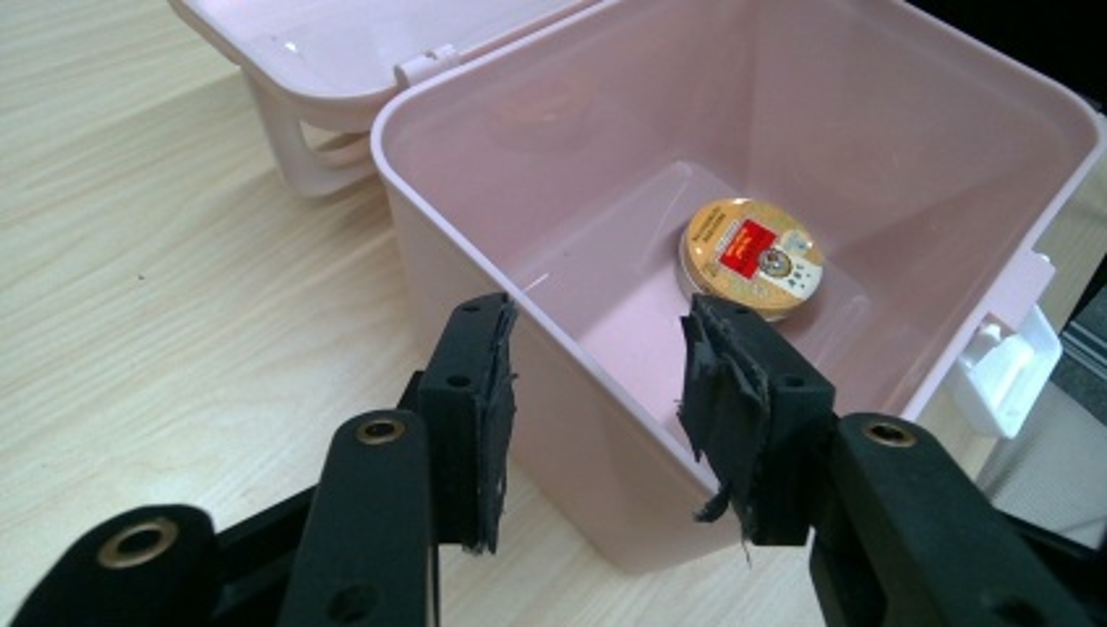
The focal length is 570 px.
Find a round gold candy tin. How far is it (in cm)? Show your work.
Position in the image: (750, 254)
Edges: (684, 230), (819, 279)
Size in pixels = sqrt((819 - 684)^2 + (279 - 230)^2) = 144 px
Physical size: about 7.0 cm
Depth = focal length * physical size / size in pixels = 570 * 7.0 / 144 = 27.7 cm
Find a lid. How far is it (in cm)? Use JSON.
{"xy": [327, 45], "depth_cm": 23.3}
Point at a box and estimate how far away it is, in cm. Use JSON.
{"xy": [828, 108], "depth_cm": 27.1}
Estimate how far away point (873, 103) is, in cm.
25.4
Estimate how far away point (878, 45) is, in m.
0.240
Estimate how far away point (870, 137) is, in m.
0.263
